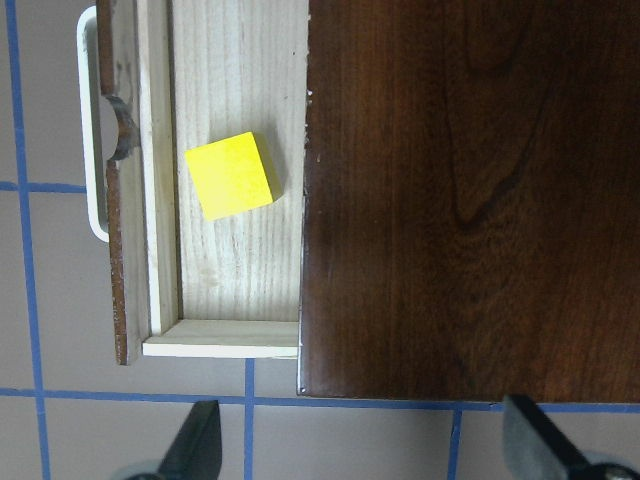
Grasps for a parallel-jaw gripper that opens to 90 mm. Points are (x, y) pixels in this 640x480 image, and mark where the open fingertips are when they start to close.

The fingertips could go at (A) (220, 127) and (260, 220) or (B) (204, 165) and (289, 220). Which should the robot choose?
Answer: A

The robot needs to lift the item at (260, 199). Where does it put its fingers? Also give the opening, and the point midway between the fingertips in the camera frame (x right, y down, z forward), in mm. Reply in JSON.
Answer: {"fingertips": [[192, 188], [284, 161]], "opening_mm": 72, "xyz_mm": [-63, -49, 344]}

